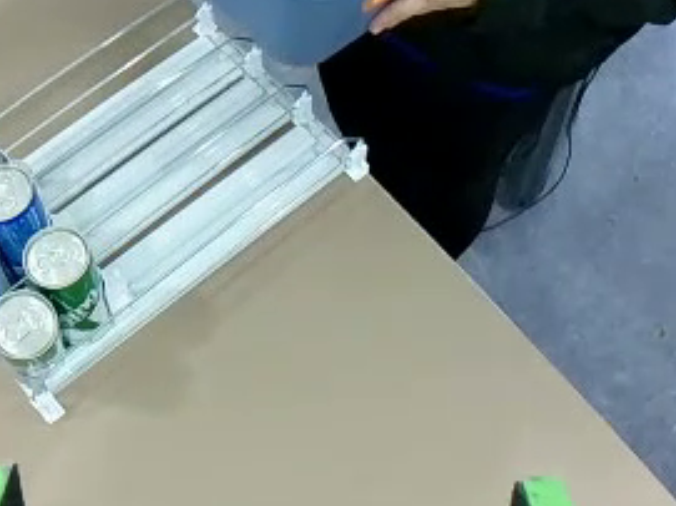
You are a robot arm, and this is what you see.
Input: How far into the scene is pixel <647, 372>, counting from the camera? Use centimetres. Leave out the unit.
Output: 176.1
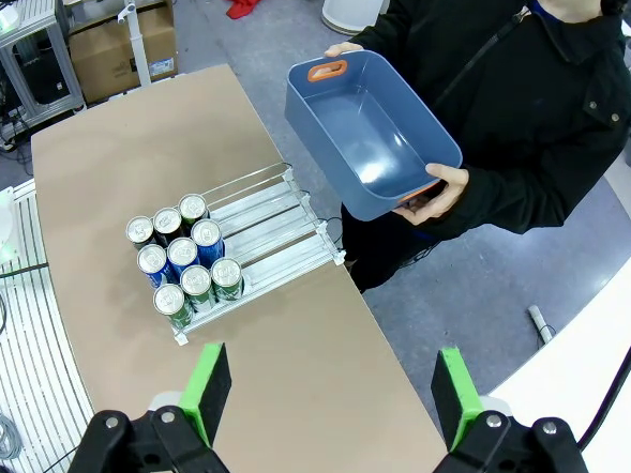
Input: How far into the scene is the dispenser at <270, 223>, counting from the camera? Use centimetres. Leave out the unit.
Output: 82.3
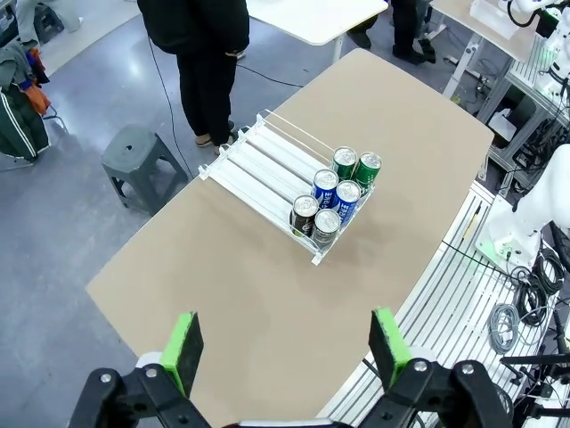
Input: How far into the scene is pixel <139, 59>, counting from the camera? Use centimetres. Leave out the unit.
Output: 234.0
